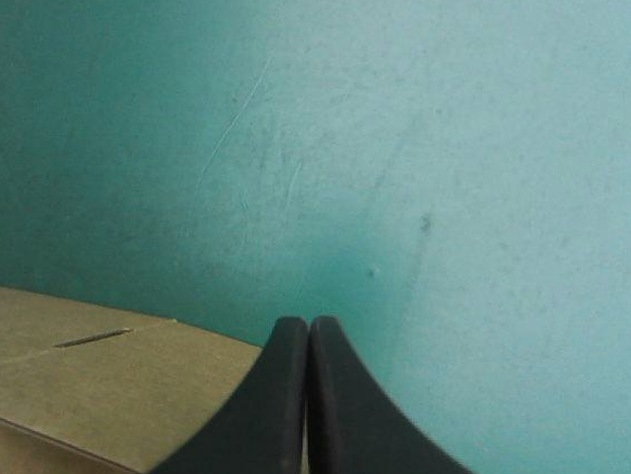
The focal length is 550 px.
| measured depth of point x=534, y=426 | 28.4 cm |
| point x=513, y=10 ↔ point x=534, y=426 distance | 20.7 cm |
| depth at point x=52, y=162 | 29.2 cm |
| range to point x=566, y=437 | 28.3 cm |
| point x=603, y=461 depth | 28.4 cm |
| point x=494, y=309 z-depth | 28.3 cm |
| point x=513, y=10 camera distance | 28.0 cm |
